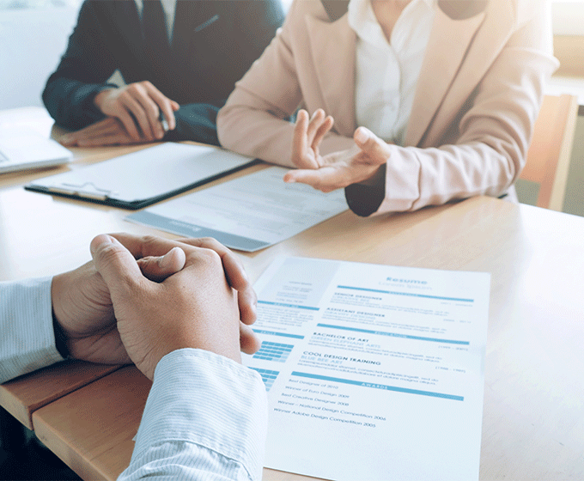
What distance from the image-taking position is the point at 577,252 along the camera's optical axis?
662mm

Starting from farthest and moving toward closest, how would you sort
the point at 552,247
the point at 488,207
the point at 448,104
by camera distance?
the point at 448,104 > the point at 488,207 > the point at 552,247

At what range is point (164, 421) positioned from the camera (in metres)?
0.34

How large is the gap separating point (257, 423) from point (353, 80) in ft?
3.13

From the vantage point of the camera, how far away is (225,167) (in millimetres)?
1036

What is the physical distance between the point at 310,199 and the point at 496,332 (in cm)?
45

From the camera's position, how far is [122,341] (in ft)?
1.49

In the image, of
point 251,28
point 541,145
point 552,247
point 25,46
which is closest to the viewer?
point 552,247

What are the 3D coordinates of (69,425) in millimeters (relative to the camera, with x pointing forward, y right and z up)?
(400, -180, -150)

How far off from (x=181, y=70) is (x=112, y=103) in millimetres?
591

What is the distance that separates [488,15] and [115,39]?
136cm

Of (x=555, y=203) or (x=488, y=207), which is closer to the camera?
(x=488, y=207)

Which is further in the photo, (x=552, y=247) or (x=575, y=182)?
(x=575, y=182)

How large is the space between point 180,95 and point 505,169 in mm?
1329

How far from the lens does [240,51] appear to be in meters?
1.74

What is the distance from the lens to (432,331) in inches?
19.6

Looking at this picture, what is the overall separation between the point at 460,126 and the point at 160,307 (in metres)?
0.79

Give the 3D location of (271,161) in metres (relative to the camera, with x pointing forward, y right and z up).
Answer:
(1.07, -0.04, 0.17)

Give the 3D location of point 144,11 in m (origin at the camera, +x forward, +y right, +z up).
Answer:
(1.74, -0.52, 0.80)

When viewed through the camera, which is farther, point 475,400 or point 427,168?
point 427,168

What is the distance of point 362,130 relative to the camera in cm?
71

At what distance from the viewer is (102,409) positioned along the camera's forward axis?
0.42 m

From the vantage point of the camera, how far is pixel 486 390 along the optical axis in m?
0.42
